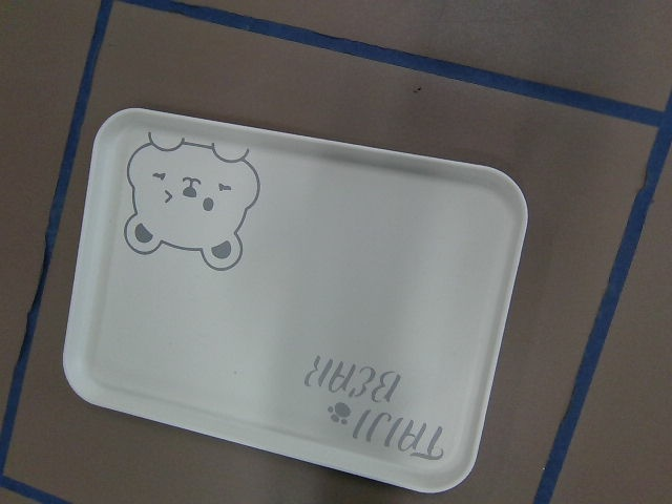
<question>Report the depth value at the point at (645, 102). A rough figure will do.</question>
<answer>12 in</answer>
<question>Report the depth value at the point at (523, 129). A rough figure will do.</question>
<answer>13 in</answer>
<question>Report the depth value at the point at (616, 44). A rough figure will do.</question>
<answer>12 in</answer>
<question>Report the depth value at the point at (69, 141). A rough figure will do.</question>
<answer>15 in</answer>
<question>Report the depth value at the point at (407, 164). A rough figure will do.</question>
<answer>13 in</answer>
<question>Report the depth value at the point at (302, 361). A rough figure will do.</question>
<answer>14 in</answer>
